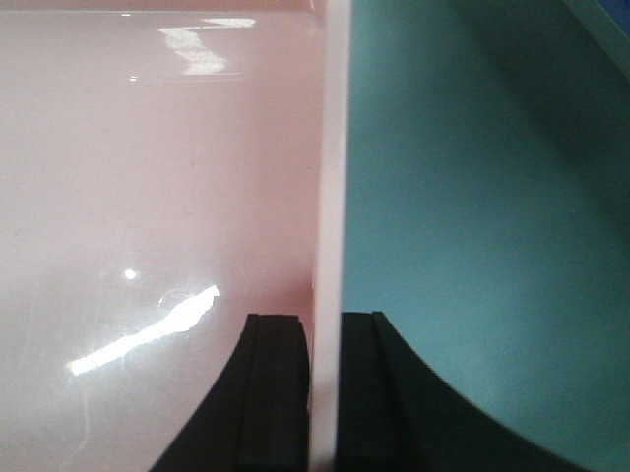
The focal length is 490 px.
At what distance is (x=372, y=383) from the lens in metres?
0.087

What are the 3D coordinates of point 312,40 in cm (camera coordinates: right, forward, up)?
(0.0, 19.3, 7.1)

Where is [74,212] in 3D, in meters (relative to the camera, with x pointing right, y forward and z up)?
(-0.091, 0.188, 0.003)

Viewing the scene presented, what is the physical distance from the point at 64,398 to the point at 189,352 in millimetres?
45

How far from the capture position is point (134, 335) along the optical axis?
7.26 inches

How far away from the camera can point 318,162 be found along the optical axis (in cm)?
19.0

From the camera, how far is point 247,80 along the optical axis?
0.630 feet

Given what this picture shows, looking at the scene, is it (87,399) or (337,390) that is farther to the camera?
(87,399)

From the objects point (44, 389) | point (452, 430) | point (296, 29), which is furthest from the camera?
point (296, 29)

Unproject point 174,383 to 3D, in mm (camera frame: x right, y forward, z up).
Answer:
(-49, 175, -58)

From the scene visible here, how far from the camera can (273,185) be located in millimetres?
187

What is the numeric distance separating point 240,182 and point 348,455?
12.9 cm

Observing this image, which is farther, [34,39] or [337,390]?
[34,39]

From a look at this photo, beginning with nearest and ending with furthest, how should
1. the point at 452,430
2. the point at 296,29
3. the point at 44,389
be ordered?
the point at 452,430
the point at 44,389
the point at 296,29

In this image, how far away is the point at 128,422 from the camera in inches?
6.71

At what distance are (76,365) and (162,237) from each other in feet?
0.184

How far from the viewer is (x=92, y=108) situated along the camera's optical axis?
19.3 centimetres

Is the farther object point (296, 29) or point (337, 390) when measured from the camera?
point (296, 29)

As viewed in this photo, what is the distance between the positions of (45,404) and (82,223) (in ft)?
0.214

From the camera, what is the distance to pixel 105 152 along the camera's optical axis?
190mm

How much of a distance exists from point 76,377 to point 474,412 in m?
0.154

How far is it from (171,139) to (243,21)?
54 mm

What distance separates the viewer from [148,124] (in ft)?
0.625
